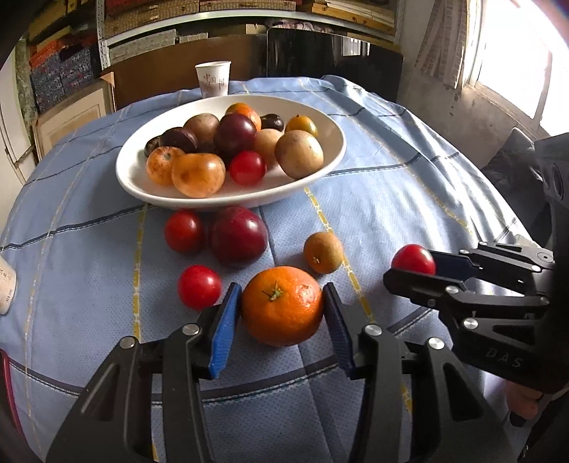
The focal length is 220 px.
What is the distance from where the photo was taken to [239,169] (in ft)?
0.573

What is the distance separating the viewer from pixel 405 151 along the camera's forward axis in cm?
26.9

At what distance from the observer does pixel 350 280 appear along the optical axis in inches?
5.91

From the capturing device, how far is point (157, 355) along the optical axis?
64mm

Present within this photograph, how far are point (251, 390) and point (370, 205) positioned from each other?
7.28 inches

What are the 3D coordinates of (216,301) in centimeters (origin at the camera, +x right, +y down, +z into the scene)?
(-4.1, 4.2, 12.9)

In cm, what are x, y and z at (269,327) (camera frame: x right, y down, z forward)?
(-0.6, 4.4, 9.7)

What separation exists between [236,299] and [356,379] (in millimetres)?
69

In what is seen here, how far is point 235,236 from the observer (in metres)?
0.130

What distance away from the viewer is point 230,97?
0.950 feet

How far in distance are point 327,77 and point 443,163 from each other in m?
0.482

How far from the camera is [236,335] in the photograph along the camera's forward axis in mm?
121

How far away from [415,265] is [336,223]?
8.0 cm

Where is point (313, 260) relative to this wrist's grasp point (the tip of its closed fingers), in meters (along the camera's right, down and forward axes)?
(0.021, -0.019, 0.009)

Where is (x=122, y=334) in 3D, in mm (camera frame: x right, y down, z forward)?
(-109, 69, 109)

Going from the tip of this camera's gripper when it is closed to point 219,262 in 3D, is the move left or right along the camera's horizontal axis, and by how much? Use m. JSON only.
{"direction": "left", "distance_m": 0.044}

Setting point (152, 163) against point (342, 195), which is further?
point (342, 195)

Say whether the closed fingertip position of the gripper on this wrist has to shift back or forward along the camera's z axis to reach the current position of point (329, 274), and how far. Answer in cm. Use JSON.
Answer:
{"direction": "forward", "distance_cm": 2.2}

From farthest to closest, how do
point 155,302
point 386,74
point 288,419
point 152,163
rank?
point 386,74 > point 152,163 > point 155,302 > point 288,419

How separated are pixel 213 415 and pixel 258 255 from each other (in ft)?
0.349

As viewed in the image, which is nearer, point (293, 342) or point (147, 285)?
point (293, 342)

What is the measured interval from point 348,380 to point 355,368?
2.38 inches

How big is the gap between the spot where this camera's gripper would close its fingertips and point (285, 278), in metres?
0.026

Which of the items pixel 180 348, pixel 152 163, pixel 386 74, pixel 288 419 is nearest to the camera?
pixel 180 348

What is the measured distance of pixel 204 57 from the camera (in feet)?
2.733

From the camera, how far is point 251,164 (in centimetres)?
17.6

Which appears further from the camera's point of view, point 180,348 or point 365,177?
point 365,177
